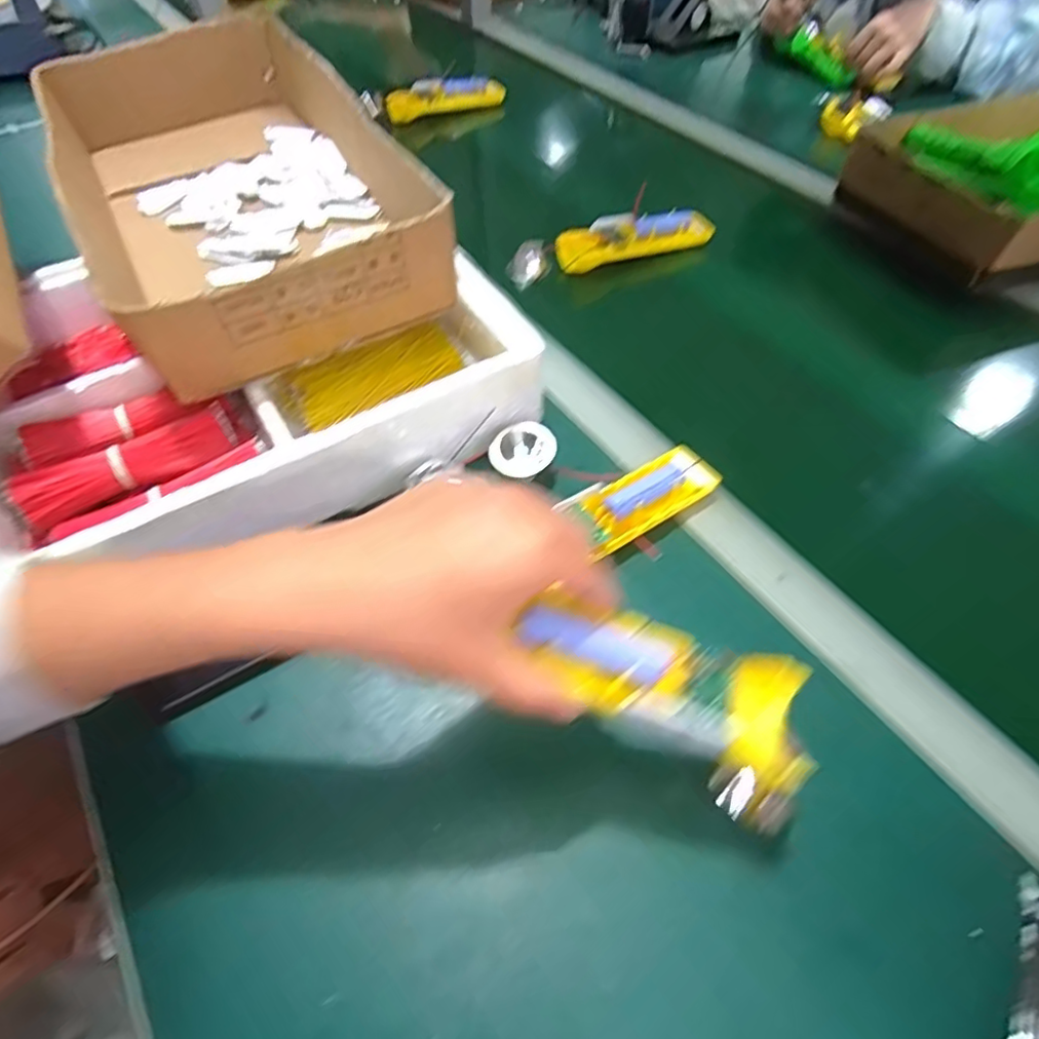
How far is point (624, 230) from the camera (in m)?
0.623
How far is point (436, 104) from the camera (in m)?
0.865
